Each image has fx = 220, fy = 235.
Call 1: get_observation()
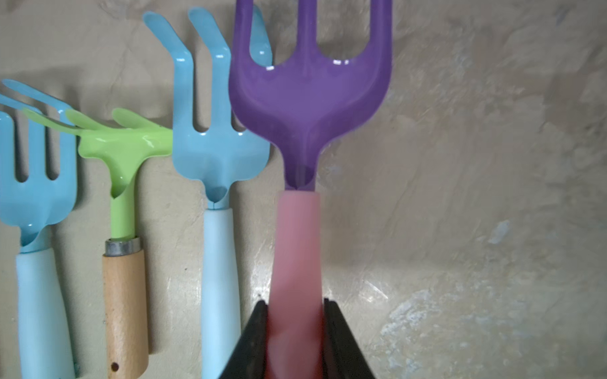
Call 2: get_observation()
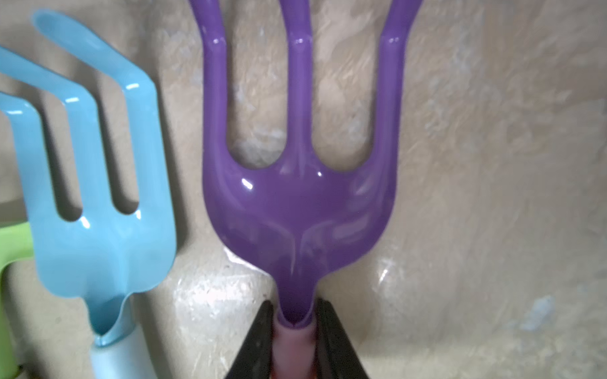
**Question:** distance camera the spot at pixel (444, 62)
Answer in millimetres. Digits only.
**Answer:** 82

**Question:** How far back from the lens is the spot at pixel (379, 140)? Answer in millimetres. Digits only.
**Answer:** 83

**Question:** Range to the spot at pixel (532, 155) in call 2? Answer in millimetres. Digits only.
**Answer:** 86

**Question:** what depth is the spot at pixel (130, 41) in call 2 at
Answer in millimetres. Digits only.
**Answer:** 85

